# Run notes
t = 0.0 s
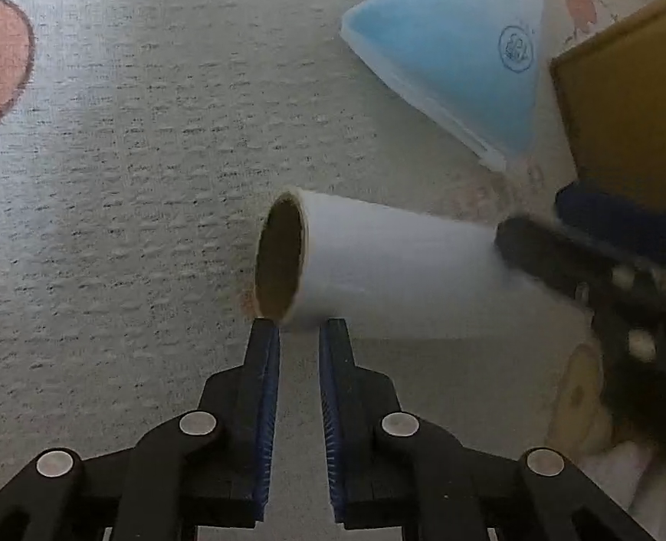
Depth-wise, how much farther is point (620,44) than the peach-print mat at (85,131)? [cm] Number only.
6.3
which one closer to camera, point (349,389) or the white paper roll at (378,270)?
point (349,389)
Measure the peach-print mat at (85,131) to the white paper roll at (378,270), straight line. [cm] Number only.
10.5
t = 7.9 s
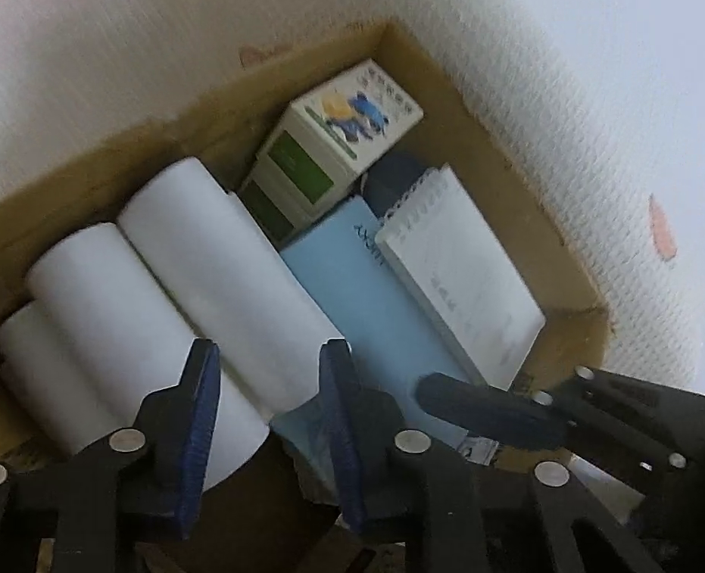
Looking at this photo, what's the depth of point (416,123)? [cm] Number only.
26.9
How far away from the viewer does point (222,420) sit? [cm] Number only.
15.8
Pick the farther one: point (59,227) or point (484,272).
point (484,272)
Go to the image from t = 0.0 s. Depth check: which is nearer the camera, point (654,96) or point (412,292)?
point (412,292)
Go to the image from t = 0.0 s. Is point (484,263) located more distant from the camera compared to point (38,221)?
Yes
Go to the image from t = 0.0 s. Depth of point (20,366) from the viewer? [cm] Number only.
12.4
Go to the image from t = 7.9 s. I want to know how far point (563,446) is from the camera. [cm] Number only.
15.9
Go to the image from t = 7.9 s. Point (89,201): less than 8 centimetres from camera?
No
